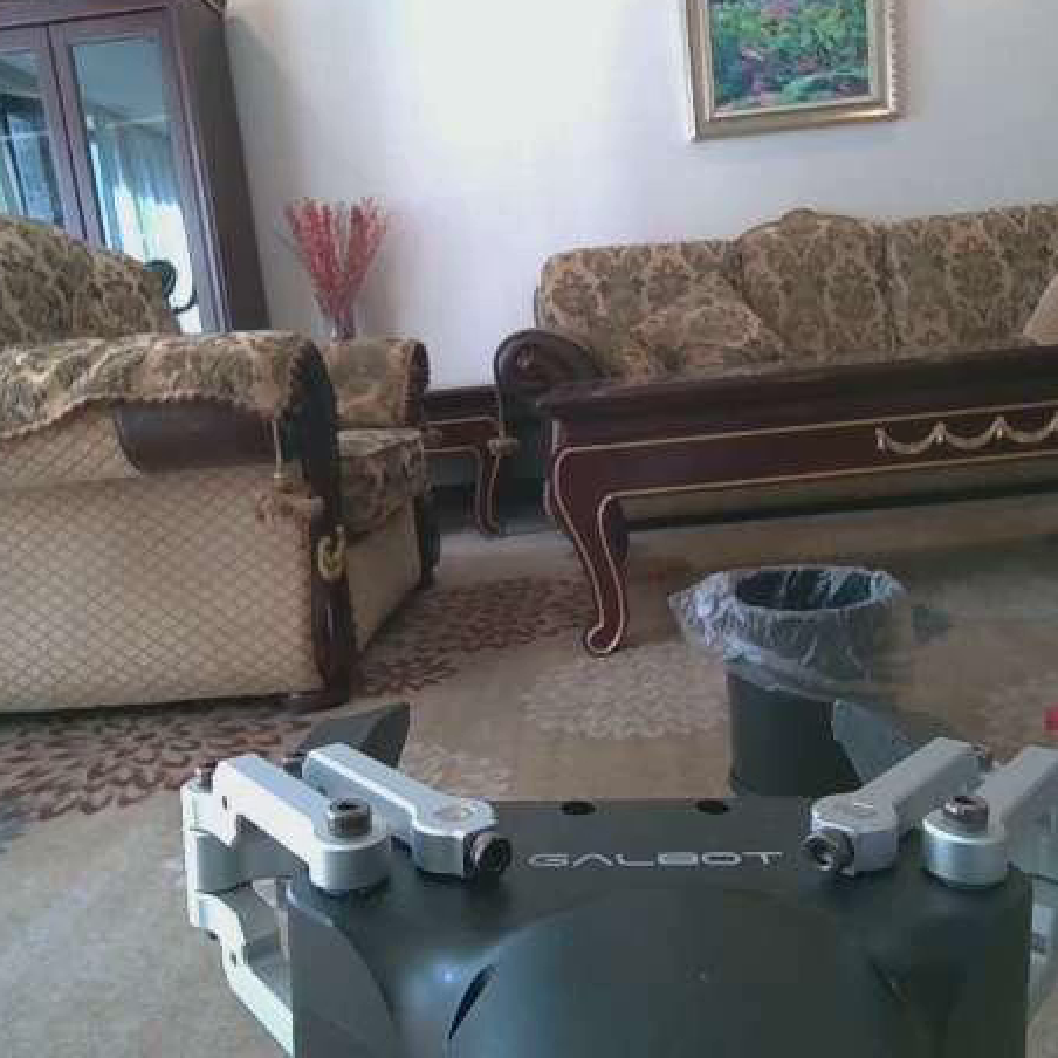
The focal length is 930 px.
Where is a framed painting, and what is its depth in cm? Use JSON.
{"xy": [789, 36], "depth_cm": 352.2}
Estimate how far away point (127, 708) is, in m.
1.742
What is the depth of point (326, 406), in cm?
162.4
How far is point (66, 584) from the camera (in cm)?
159.1
